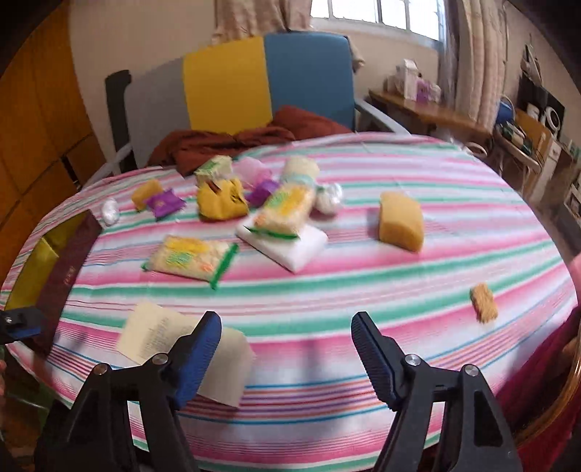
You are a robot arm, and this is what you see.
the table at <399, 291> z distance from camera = 21 cm
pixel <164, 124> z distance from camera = 83 cm
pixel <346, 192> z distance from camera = 33 cm
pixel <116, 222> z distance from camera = 34 cm
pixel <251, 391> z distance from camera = 15 cm
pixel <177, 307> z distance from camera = 21 cm
